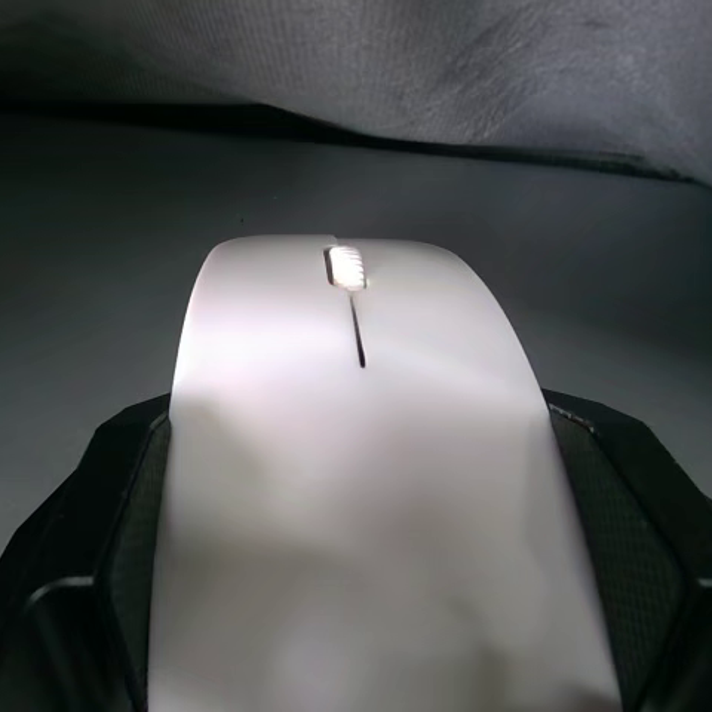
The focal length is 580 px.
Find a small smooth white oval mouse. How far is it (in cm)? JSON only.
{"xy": [371, 549], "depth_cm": 7.3}
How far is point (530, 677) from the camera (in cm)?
6.6
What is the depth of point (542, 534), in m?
0.076
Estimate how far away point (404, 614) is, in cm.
6.9
